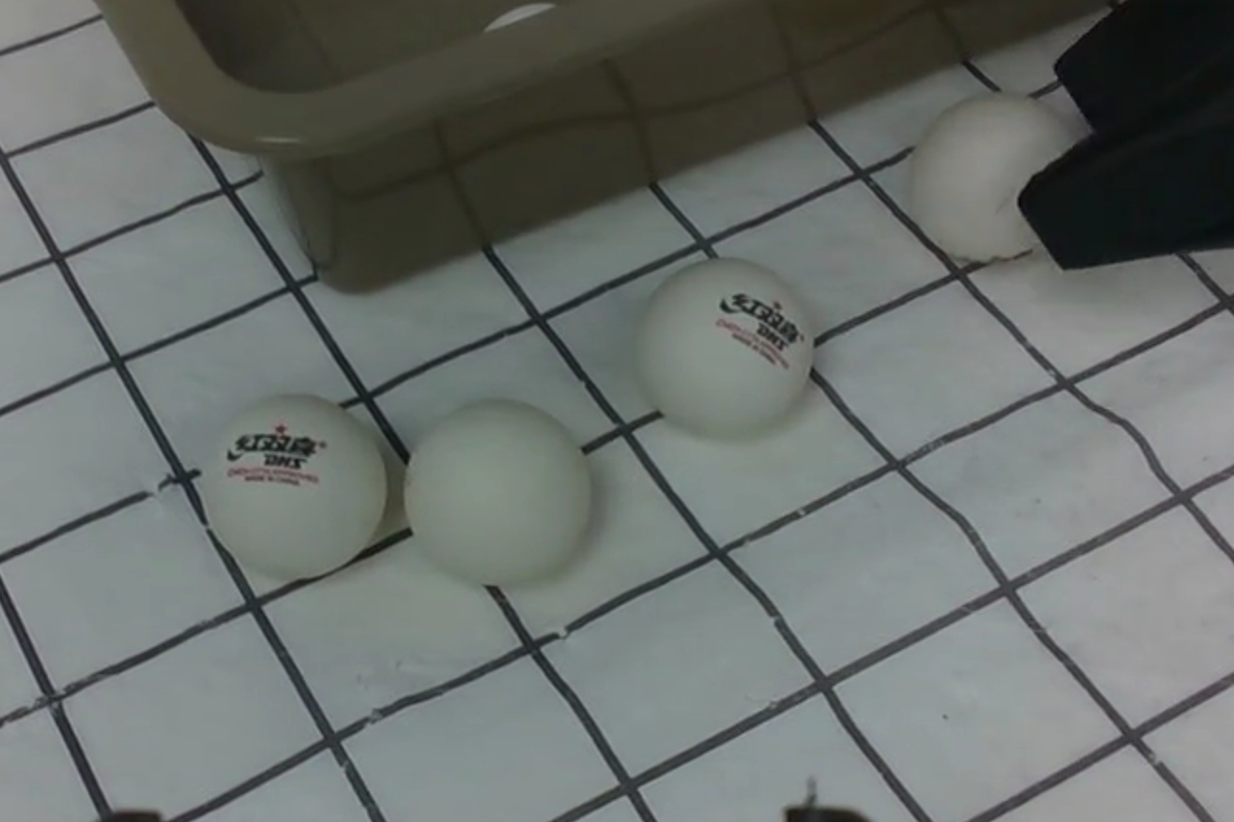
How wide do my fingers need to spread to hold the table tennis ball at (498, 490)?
3.9 centimeters
